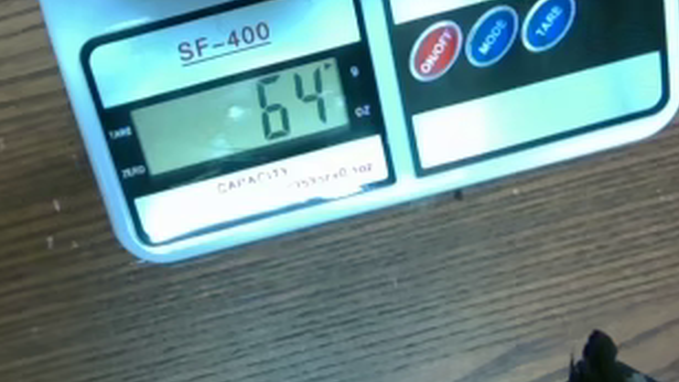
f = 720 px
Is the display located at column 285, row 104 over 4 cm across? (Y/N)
N

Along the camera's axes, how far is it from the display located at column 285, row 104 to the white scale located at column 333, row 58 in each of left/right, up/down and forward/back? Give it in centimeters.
right 1.2 cm; up 1.1 cm; back 0.3 cm

